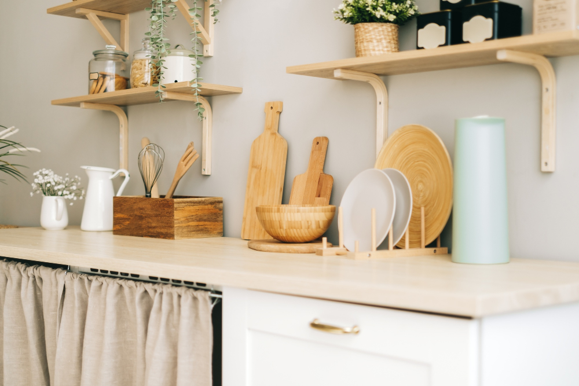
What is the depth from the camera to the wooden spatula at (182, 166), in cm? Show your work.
Edges: (193, 148), (165, 198)
Actual size parallel to the image plane ≈ 20.5 cm
Size in the image = sqrt((193 - 165)^2 + (198 - 148)^2) = 57 px
Focal length ≈ 570 px
Depth = focal length * actual size / size in the image = 570 * 20.5 / 57 = 205.0 cm
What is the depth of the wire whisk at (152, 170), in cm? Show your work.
Edges: (155, 144), (145, 196)
Actual size parallel to the image plane ≈ 20.1 cm
Size in the image = sqrt((155 - 145)^2 + (196 - 144)^2) = 53 px
Depth = focal length * actual size / size in the image = 570 * 20.1 / 53 = 216.2 cm
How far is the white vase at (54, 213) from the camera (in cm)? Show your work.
Edges: (54, 196), (54, 230)
Actual size parallel to the image plane ≈ 13.7 cm
Size in the image = 230 - 196 = 34 px
Depth = focal length * actual size / size in the image = 570 * 13.7 / 34 = 229.7 cm
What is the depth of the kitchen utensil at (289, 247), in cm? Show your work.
Edges: (247, 244), (321, 247)
Actual size parallel to the image plane ≈ 20.2 cm
Size in the image = sqrt((321 - 247)^2 + (247 - 244)^2) = 74 px
Depth = focal length * actual size / size in the image = 570 * 20.2 / 74 = 155.6 cm
